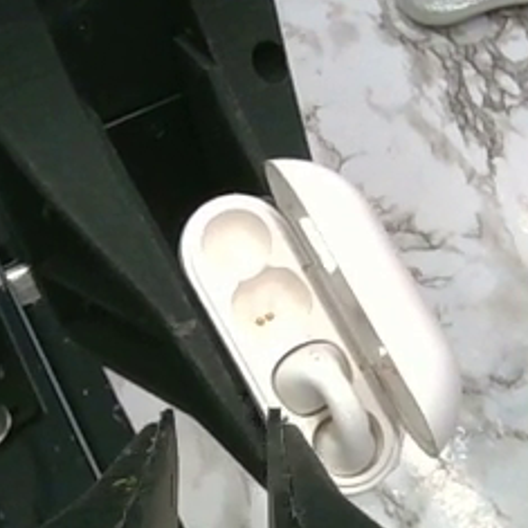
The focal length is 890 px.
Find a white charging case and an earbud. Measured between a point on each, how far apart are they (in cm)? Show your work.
White charging case: at (313, 270), depth ≈ 17.9 cm
Earbud: at (308, 378), depth ≈ 17.1 cm
Offset across the image ≈ 2.1 cm
Depth offset = 17.9 − 17.1 = 0.8 cm
Distance = √(offset across the image² + depth offset²) = √(2.1² + 0.8²) = 2.2 cm
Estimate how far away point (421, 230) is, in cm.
57.2
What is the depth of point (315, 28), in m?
0.668
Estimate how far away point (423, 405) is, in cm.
16.1
